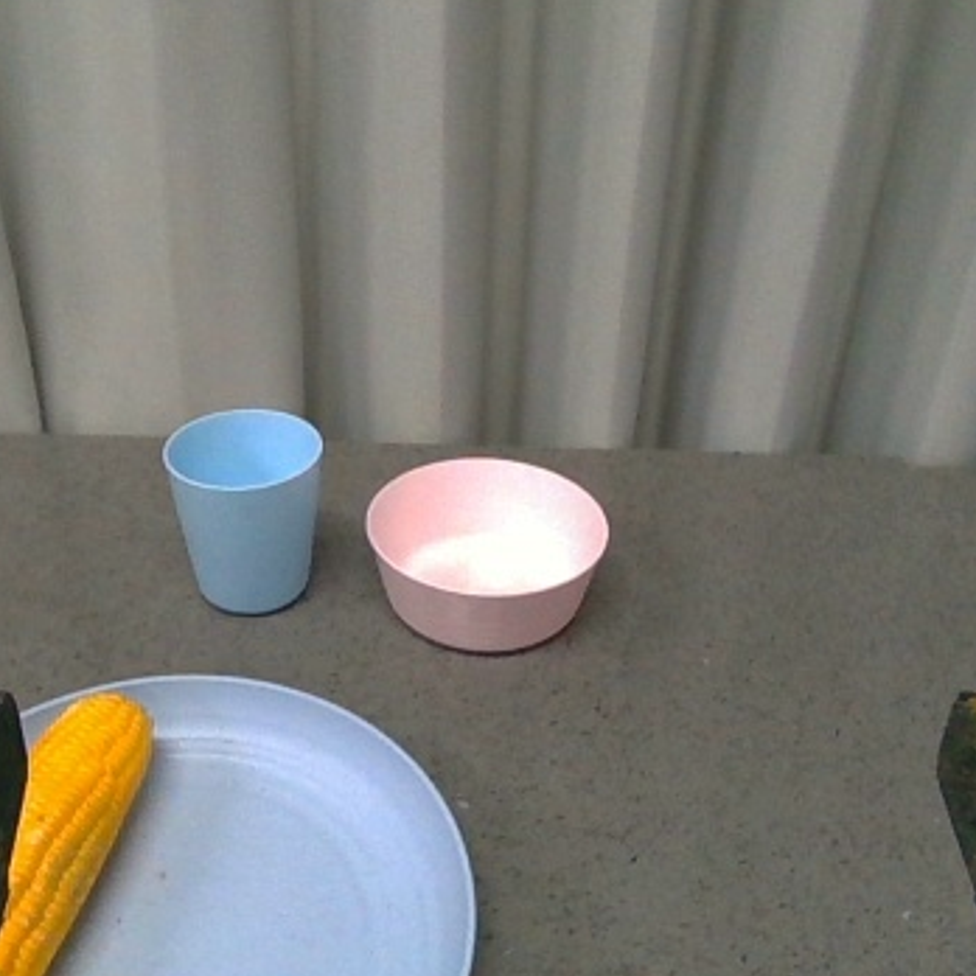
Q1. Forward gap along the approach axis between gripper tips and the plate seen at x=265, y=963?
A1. 17.6 cm.

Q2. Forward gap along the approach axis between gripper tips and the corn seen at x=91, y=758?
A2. 23.4 cm.

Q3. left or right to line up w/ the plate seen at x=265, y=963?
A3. Left.

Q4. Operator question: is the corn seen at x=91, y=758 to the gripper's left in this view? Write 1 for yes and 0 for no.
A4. 1

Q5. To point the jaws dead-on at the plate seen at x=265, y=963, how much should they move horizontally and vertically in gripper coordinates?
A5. Left 4.5 cm / down 27.6 cm.

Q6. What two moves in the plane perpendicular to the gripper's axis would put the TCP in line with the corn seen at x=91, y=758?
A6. Left 11.4 cm / down 23.5 cm.

